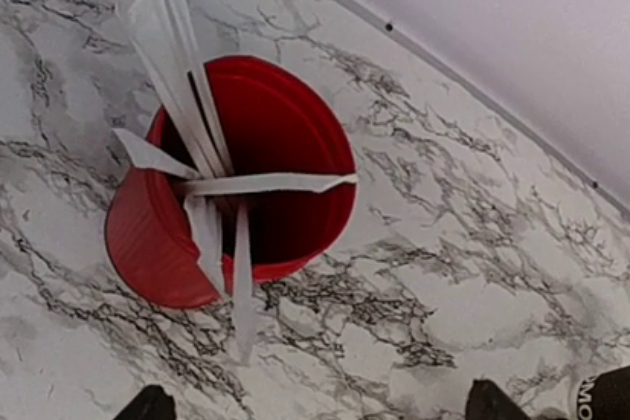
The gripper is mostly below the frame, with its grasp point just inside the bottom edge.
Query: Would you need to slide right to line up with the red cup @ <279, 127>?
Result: no
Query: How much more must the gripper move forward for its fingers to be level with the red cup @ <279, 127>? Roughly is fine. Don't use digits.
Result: twenty centimetres
